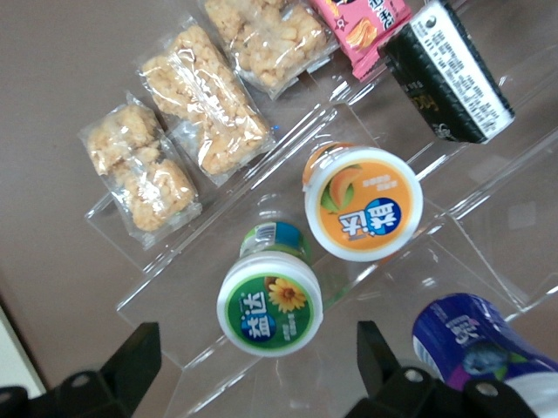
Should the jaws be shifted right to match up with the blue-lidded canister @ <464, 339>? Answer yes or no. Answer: Yes
